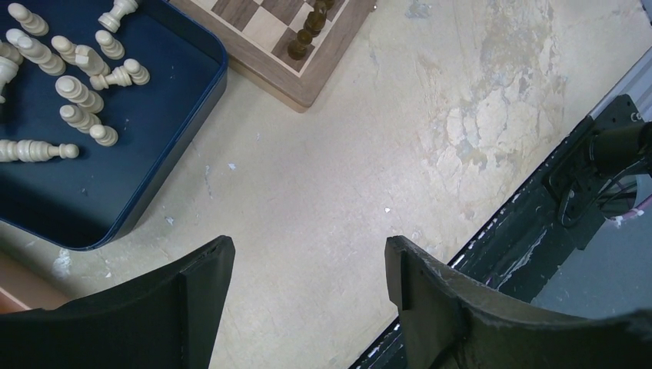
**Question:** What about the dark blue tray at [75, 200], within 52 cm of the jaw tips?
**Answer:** Yes.

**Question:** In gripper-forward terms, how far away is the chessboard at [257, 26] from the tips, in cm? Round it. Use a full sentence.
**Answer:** To be level with the chessboard at [257, 26], the gripper must still advance 22 cm.

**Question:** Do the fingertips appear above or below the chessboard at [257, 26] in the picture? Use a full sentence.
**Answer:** In the picture, the fingertips are below the chessboard at [257, 26].

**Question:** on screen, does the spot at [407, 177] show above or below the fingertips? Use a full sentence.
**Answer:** In the shot, the spot at [407, 177] is above the fingertips.

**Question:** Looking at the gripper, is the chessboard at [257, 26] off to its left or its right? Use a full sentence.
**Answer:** With respect to the fingers, the chessboard at [257, 26] is located on the left.

